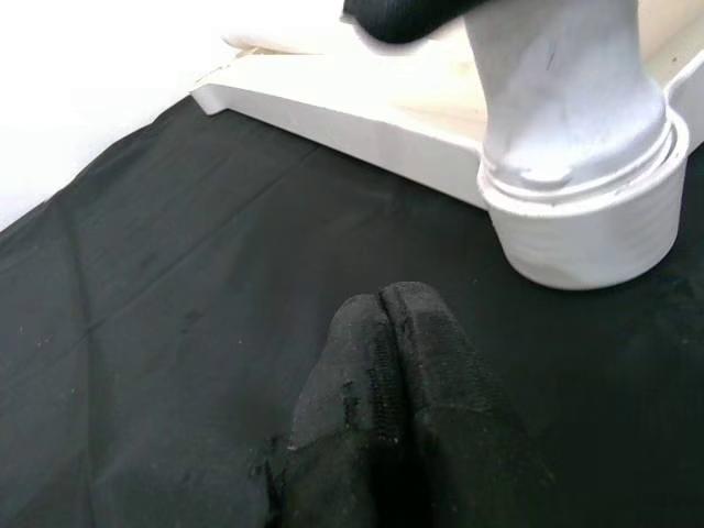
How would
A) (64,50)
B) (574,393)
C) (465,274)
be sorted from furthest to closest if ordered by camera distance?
(64,50) → (465,274) → (574,393)

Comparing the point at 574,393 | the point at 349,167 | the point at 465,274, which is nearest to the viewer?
the point at 574,393

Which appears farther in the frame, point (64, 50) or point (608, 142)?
point (64, 50)

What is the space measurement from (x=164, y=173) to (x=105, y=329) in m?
0.23

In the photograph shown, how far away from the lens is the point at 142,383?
0.807ft

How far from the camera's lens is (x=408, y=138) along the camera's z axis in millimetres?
203

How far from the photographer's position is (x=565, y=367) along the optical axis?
14.3 cm

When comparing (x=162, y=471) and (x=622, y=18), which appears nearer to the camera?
(x=622, y=18)

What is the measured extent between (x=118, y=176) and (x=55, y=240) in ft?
0.32

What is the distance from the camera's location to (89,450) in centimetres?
22.8

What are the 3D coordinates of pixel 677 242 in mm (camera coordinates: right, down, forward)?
(114, -7, 156)

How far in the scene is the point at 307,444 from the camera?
0.200 ft

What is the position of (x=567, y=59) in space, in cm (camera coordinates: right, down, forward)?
(5.3, -5.1, 11.1)

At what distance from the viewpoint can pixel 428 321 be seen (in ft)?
0.25

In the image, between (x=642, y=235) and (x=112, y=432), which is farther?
(x=112, y=432)

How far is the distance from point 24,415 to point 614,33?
1.164 ft

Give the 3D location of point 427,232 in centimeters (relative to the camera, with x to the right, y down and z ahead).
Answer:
(3.4, -1.5, 21.3)

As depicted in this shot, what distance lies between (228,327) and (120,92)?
0.52 m

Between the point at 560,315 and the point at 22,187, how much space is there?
697 mm

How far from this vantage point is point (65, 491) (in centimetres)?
21.5

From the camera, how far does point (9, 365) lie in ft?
1.09

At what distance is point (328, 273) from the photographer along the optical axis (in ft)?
0.78
